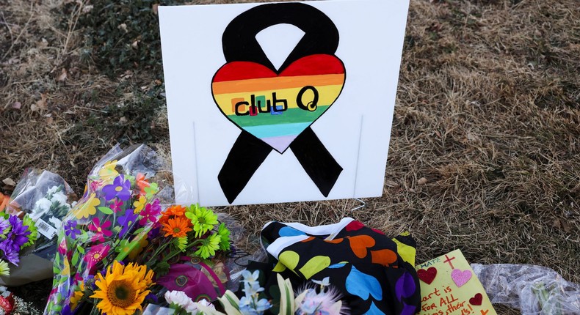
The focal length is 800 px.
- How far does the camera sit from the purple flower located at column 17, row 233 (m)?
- about 2.03 m
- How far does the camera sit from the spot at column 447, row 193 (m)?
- about 2.49 m
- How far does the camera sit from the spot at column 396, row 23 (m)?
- about 2.08 m
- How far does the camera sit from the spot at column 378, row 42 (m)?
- about 2.10 m
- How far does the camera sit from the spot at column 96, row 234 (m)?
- about 1.94 m
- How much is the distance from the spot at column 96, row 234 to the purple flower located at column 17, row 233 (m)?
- about 0.24 m
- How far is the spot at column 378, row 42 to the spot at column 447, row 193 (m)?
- about 0.63 m
